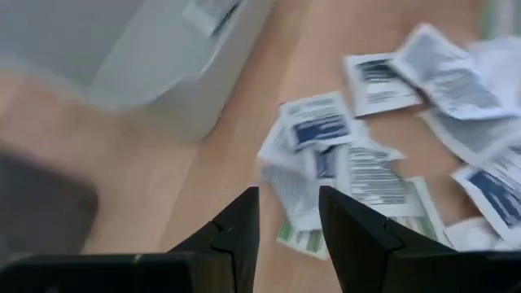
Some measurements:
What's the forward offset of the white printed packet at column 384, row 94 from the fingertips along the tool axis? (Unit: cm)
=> 9.6 cm
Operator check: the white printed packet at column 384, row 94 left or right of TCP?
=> right
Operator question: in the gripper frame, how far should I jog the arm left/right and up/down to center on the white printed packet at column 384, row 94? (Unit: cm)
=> 7.8 cm to the right, 2.8 cm up
